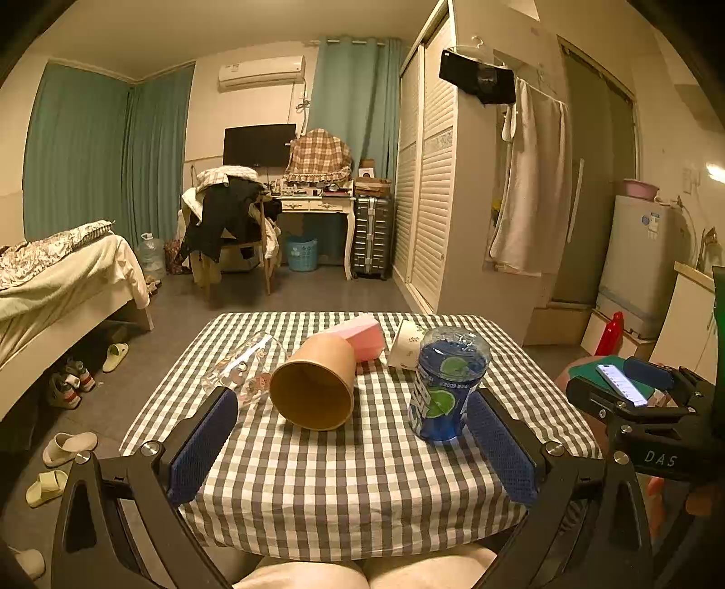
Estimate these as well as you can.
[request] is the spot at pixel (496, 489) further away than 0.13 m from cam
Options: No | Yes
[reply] Yes
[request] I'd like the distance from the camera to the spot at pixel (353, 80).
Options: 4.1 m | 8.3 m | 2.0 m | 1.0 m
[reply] 2.0 m
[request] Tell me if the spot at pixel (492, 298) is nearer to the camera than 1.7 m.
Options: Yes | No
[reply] Yes
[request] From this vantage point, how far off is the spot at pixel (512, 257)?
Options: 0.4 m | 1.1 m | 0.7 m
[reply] 1.1 m
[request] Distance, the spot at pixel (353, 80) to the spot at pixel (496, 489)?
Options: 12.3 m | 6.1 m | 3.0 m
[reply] 3.0 m
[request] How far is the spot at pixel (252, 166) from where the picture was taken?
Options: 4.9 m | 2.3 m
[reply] 2.3 m
